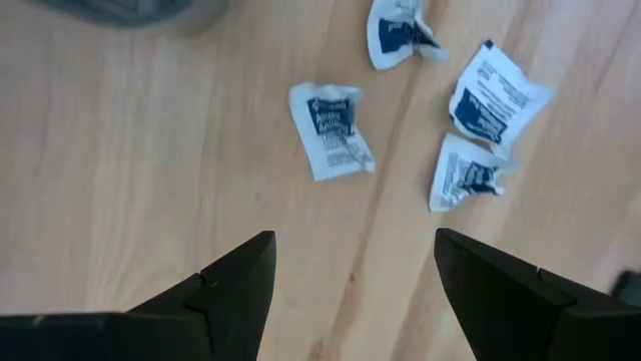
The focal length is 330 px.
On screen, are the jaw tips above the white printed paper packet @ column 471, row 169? no
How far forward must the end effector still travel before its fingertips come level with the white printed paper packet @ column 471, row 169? 8 centimeters
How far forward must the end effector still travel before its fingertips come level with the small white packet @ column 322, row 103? 7 centimeters
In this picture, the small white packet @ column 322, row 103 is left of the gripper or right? left
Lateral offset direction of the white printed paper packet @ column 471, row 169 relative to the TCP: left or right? right
